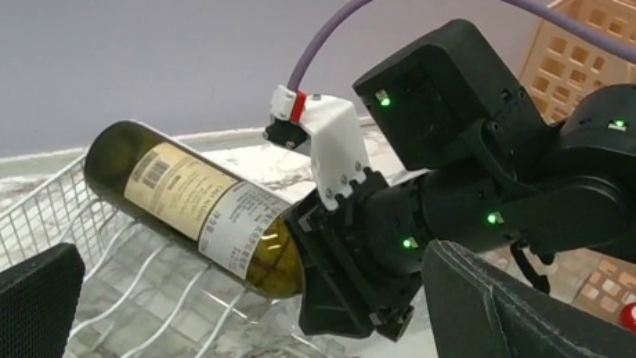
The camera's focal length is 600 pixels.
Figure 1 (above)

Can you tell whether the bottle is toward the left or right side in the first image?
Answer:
left
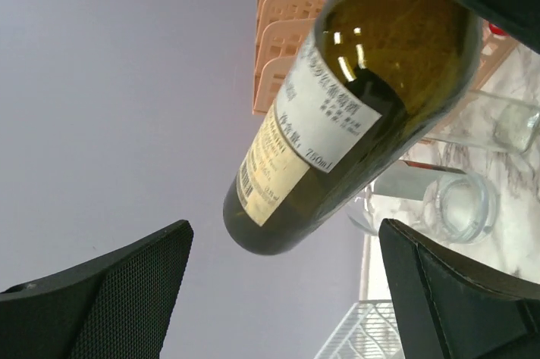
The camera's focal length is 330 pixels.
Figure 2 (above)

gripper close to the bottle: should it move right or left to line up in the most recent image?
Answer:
right
